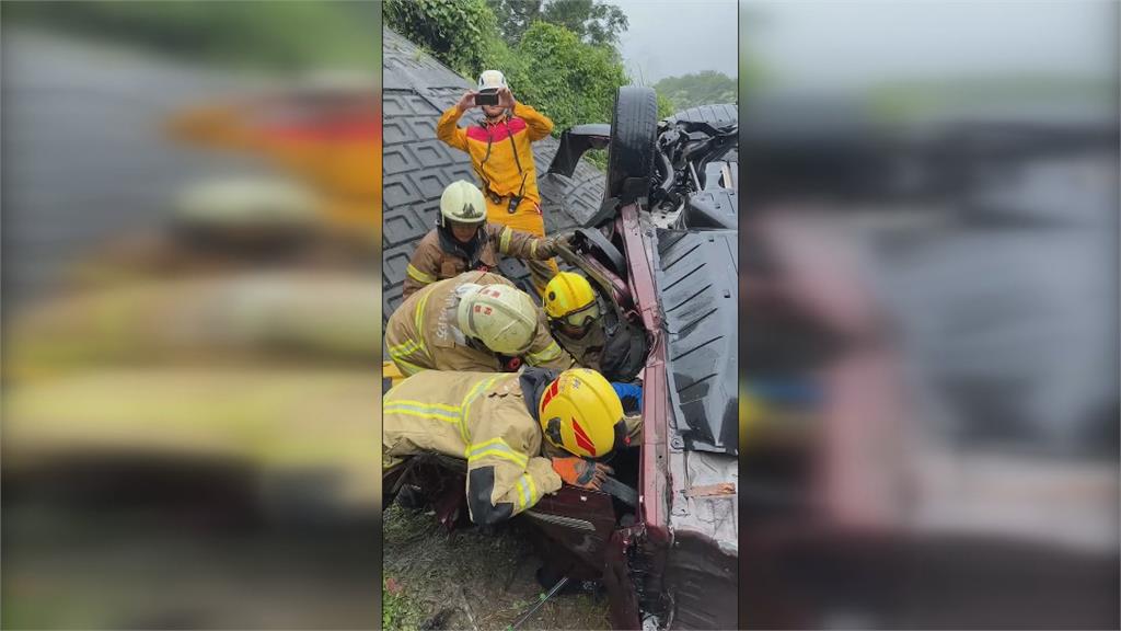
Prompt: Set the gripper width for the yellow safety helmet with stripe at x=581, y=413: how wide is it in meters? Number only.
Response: 0.26

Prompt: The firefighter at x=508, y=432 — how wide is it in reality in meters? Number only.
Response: 0.45

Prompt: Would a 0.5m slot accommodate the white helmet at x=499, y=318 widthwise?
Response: Yes.

